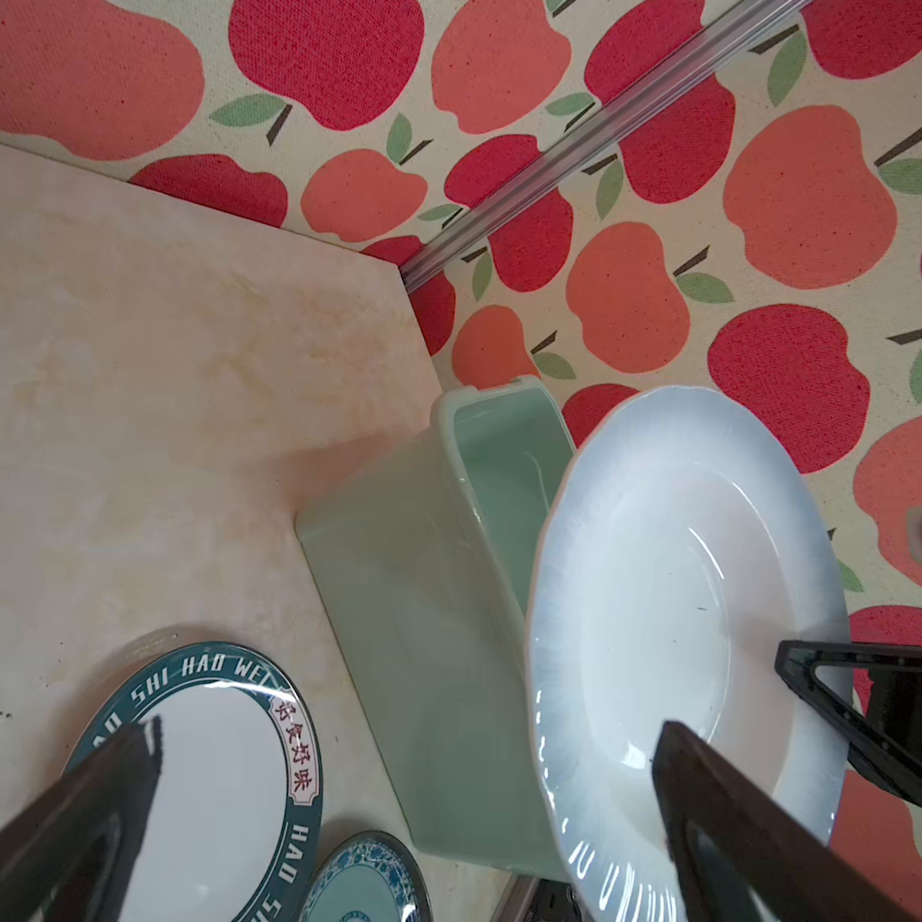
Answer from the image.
> In this picture, the plain white plate near (688, 568) is left of the gripper or right?
A) right
B) left
A
> Would the plain white plate near (688, 568) remain out ahead of the end effector after it moves 70 mm forward?
A) No
B) Yes
B
